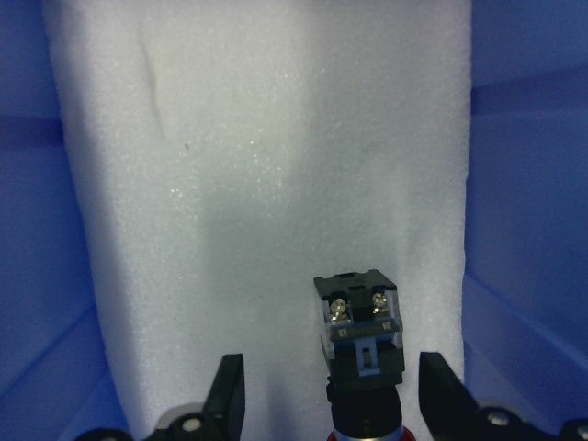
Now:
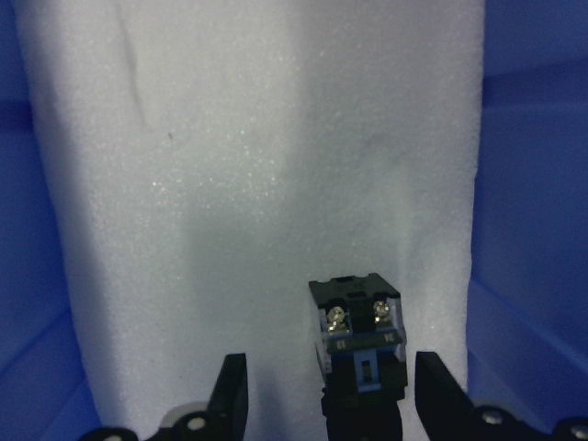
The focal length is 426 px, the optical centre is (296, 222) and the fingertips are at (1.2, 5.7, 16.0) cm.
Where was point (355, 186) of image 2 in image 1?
[355, 189]
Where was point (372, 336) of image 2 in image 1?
[371, 325]
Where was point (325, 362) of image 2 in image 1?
[328, 350]
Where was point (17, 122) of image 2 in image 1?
[49, 138]
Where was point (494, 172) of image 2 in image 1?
[485, 174]
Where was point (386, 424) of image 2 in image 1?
[386, 408]
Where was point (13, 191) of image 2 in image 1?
[46, 199]
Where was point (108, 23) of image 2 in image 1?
[131, 48]
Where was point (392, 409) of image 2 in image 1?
[391, 393]
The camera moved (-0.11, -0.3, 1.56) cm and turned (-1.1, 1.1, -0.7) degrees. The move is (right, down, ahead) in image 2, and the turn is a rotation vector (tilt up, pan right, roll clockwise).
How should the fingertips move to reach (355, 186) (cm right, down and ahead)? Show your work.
In image 1: (355, 189)
Lens distortion: small
With the camera's turn undone = (355, 189) rotated by (1.1, -1.1, 0.7) degrees = (347, 182)
Disparity in x = 347 − 355 = -8 px, too small to triangulate
Depth ≈ 17.1 cm
Right of the camera = (x − centre x) × depth ÷ focal length = (355 − 296) × 17.1 ÷ 426 = 2.4 cm
Down from the camera = (y − centre y) × depth ÷ focal length = (186 − 222) × 17.1 ÷ 426 = -1.4 cm
From the fingertips = (right, down, depth) − fingertips = (2.4, -1.4, 17.1) − (1.2, 5.7, 16.0) = (1.2, -7.1, 1.1) cm
Between the fingers? no
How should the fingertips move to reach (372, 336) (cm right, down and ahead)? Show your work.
In image 1: (371, 325)
Lens distortion: small
With the camera's turn undone = (371, 325) rotated by (1.1, -1.1, 0.7) degrees = (361, 317)
Disparity in y = 317 − 336 = -19 px
Pixels from centre = 317 − 222 = 95 px
Depth = (focal length × move down − pixels from centre × move ahead) ÷ disparity = (426 × (-0.3) − 95 × 1.56) ÷ (-19) = (-127.8 − 148.2) ÷ (-19) = -276 ÷ (-19) = 14.5 cm
Right of the camera = (x − centre x) × depth ÷ focal length = (372 − 296) × 14.5 ÷ 426 = 2.6 cm
Down from the camera = (y − centre y) × depth ÷ focal length = (336 − 222) × 14.5 ÷ 426 = 3.9 cm
From the fingertips = (right, down, depth) − fingertips = (2.6, 3.9, 14.5) − (1.2, 5.7, 16.0) = (1.4, -1.8, -1.5) cm
Between the fingers? no
